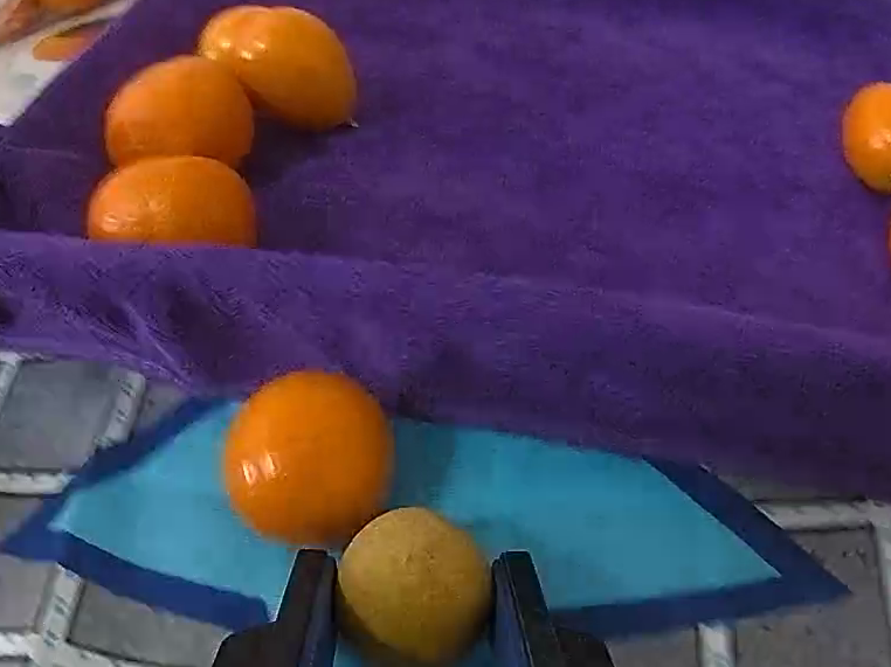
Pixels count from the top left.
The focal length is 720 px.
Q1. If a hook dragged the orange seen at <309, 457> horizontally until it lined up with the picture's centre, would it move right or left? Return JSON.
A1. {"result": "right"}

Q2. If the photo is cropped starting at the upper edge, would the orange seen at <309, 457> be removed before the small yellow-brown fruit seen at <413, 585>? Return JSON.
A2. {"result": "yes"}

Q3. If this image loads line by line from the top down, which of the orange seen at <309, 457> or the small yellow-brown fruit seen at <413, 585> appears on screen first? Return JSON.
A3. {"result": "the orange"}

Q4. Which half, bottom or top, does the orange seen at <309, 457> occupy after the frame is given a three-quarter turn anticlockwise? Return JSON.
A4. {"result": "top"}

